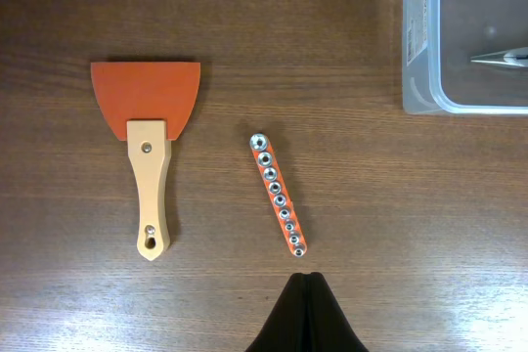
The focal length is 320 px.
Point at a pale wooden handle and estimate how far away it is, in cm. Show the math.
Location: (149, 145)
Edge pixels: (147, 120), (157, 258)
Size in pixels = sqrt((157 - 147)**2 + (258 - 120)**2) = 138 px
Physical size ~ 12.7 cm
Distance = focal length * physical size / size in pixels = 320 * 12.7 / 138 = 29.4 cm
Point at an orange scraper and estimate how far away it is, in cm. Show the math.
Location: (147, 91)
Edge pixels: (145, 63), (145, 257)
Size in pixels = 257 - 63 = 194 px
Physical size ~ 17.8 cm
Distance = focal length * physical size / size in pixels = 320 * 17.8 / 194 = 29.4 cm
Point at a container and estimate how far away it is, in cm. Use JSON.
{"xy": [456, 29], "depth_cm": 30.5}
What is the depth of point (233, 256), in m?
0.31
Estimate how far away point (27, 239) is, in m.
0.30
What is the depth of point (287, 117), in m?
0.30
